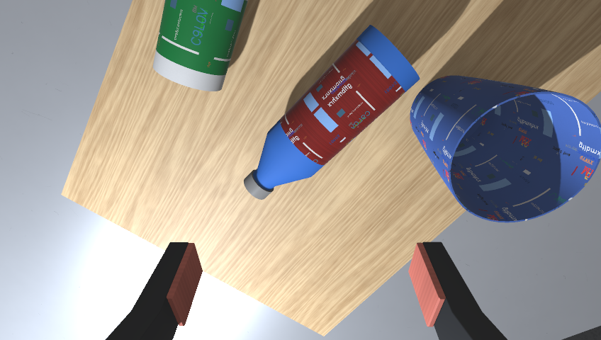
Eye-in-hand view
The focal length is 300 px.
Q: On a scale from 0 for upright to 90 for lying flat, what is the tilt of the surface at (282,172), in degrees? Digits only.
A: 63
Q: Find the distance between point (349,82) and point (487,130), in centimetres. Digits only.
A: 15
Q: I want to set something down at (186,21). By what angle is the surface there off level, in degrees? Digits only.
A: 1
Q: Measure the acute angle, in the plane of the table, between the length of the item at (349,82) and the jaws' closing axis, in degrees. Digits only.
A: 46
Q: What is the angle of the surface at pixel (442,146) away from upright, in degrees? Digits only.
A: 2
